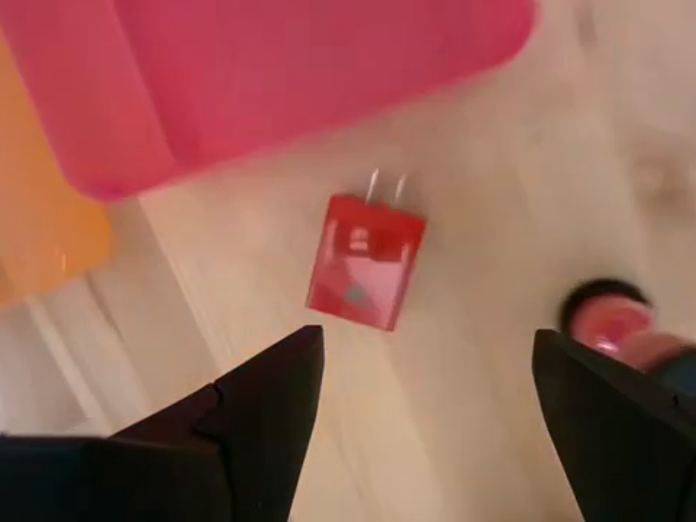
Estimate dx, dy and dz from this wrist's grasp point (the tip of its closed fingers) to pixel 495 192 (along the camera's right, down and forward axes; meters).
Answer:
(0.053, -0.053, 0.114)

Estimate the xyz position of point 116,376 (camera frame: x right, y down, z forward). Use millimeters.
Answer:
(-133, 67, 280)

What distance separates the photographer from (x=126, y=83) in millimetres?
247

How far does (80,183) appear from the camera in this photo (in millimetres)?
262

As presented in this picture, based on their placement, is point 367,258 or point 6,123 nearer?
point 367,258

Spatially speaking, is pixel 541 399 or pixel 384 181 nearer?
pixel 541 399

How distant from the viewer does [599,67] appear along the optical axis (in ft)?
0.670

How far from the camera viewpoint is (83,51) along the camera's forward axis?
24.9cm

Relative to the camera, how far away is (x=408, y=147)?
0.227m

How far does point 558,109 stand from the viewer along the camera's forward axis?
0.210 meters

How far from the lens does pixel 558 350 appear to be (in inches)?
3.50

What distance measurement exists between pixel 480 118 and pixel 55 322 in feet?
0.854

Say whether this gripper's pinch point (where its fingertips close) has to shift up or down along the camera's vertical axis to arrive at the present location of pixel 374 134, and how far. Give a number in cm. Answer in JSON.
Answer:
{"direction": "up", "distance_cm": 8.2}

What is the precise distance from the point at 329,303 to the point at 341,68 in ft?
0.370

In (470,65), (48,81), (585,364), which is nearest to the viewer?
(585,364)

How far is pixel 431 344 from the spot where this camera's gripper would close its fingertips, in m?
0.138

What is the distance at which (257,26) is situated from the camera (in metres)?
0.230

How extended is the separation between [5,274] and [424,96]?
0.835 ft

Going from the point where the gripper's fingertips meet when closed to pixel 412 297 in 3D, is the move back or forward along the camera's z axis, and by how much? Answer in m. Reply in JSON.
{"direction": "forward", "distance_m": 0.131}

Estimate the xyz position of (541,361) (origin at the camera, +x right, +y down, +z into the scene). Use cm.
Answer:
(4.2, 2.2, 9.8)

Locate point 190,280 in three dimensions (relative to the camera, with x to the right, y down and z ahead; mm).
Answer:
(-85, 11, 261)

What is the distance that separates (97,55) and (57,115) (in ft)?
0.129

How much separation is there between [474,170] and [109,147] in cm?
19.0

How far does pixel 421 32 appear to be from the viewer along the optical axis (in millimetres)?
216

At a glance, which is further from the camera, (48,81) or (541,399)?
(48,81)

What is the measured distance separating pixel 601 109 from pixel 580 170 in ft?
0.093

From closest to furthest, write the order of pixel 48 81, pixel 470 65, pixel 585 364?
1. pixel 585 364
2. pixel 470 65
3. pixel 48 81
